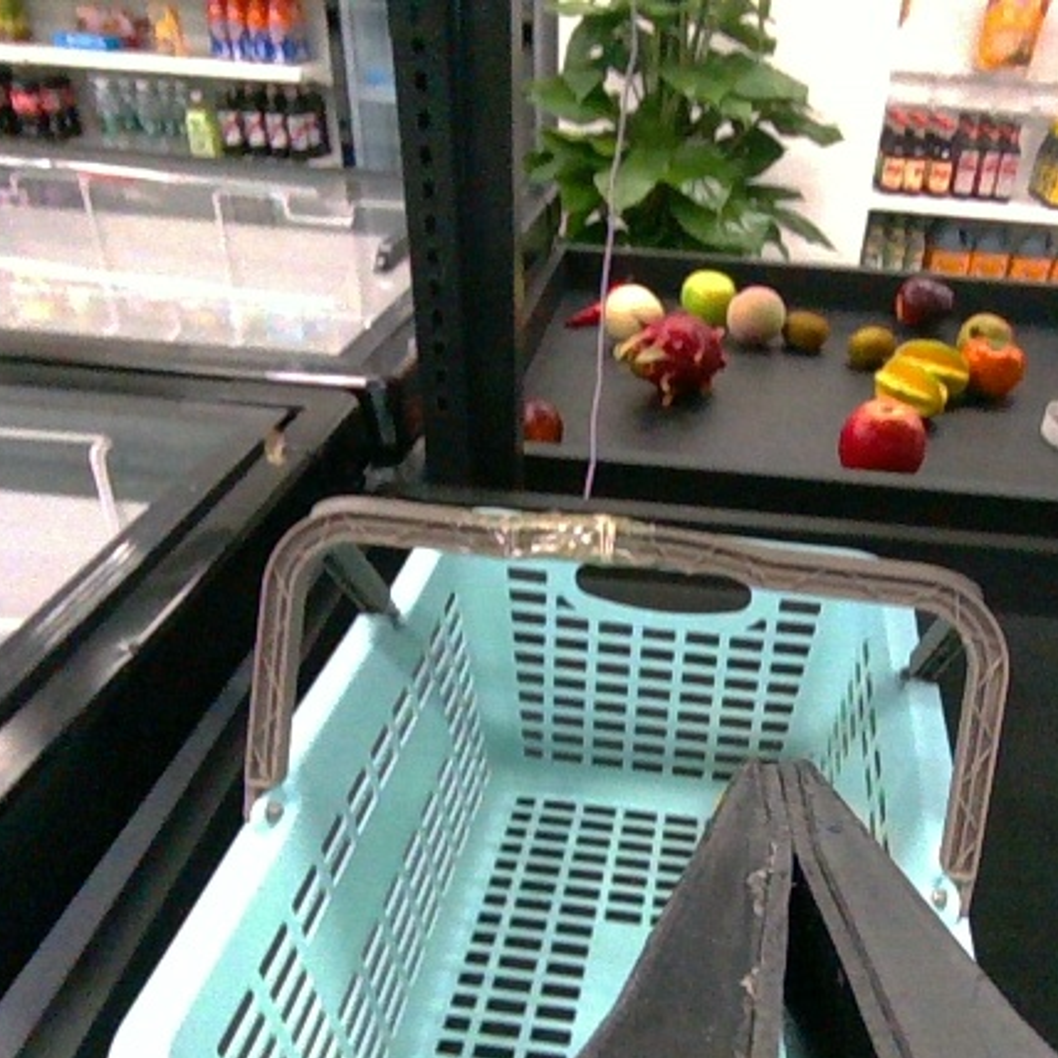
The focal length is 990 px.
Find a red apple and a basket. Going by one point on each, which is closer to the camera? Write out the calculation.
Red apple: pixel (883, 431), depth: about 109.3 cm
Basket: pixel (438, 891), depth: about 58.2 cm
Depths: 58.2 < 109.3
Answer: basket
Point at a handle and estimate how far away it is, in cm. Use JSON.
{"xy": [339, 525], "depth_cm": 38.3}
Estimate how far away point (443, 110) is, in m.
0.722
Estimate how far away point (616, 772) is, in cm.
68.8
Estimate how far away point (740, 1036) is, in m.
0.063
